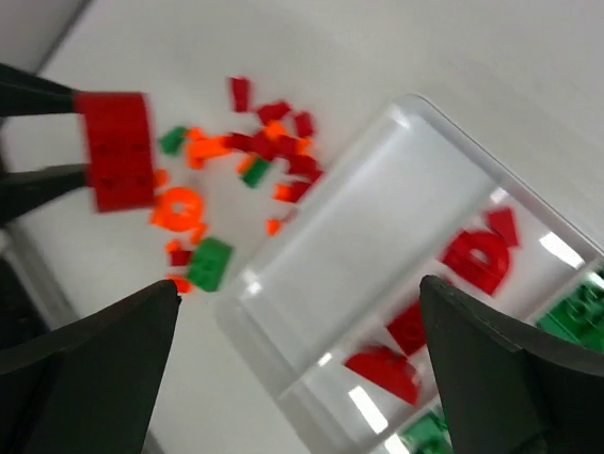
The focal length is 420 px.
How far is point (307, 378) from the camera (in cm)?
38.4
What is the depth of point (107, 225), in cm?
48.7
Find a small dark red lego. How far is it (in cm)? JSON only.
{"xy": [114, 116], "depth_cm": 20.1}
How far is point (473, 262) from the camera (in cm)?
31.7
